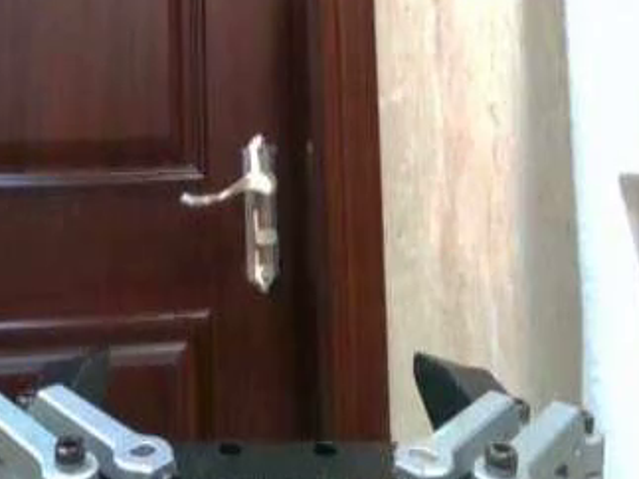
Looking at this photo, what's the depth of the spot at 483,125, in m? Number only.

0.774

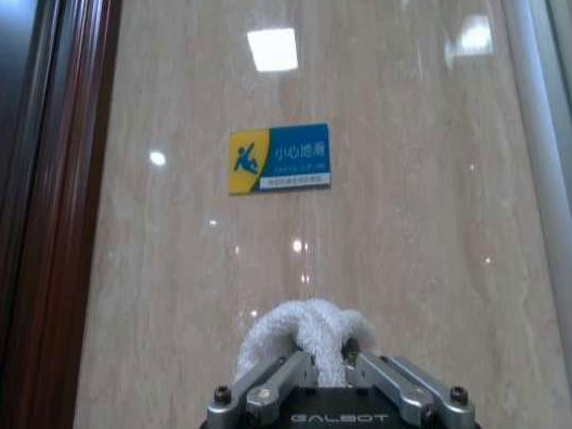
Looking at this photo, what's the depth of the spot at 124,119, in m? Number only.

0.456

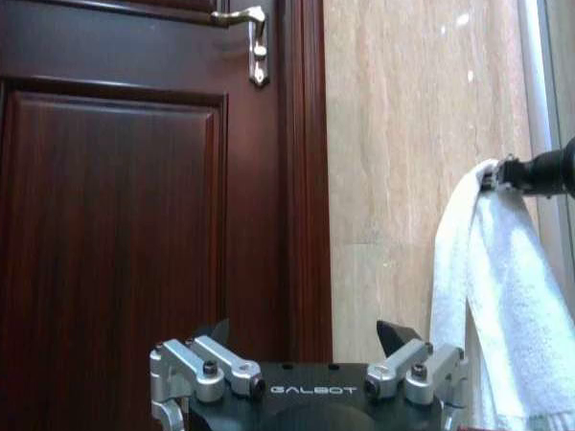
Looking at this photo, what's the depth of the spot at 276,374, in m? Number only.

0.139

